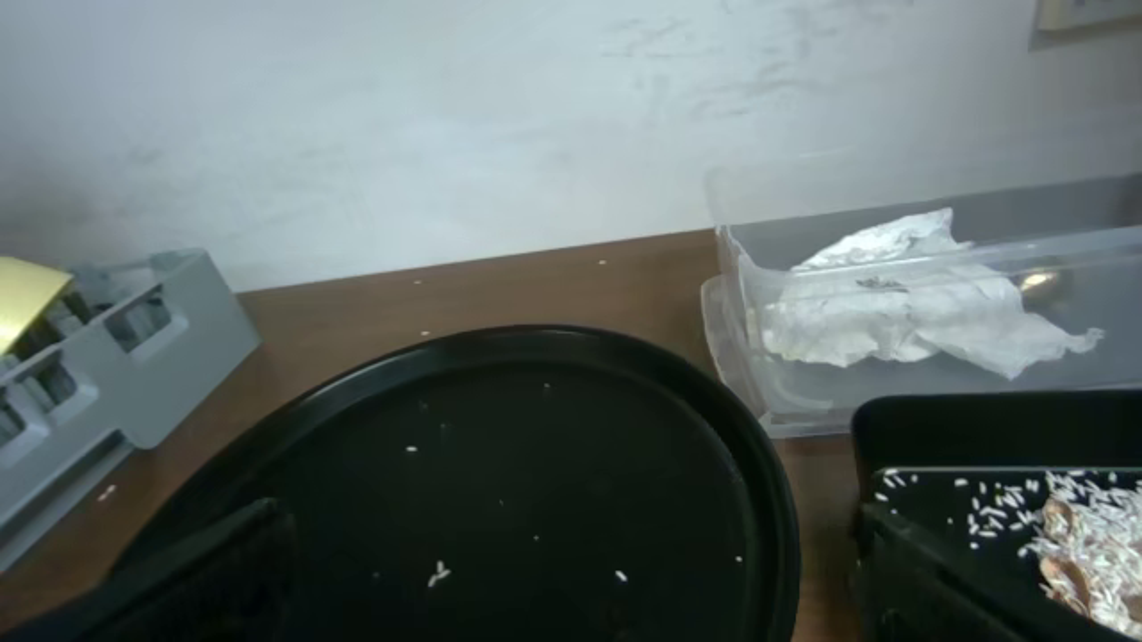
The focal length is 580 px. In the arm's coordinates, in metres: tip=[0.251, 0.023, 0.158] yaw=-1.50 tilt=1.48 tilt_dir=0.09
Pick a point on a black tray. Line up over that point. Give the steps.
Black tray: at (589, 489)
Where the gripper would land: below the image
Offset right in the image ≈ -0.020 m
Offset up in the image ≈ 0.170 m
Image right, in the arm's axes = (cos(yaw), sin(yaw)) = (cos(-1.50), sin(-1.50)) = (0.071, -0.997)
Image up, in the arm's axes = (-sin(yaw), cos(yaw)) = (0.997, 0.071)
Move = offset right × image right + offset up × image up = -0.020 × (0.071, -0.997) + 0.170 × (0.997, 0.071) = (0.168, 0.032) m
Goal = tip + move = (0.251, 0.023) + (0.168, 0.032) = (0.419, 0.055) m
Distance to move = √(0.168² + 0.032²) = 0.171 m
Already lined up (within 0.02 m)? 0.171 ≥ 0.02, so no
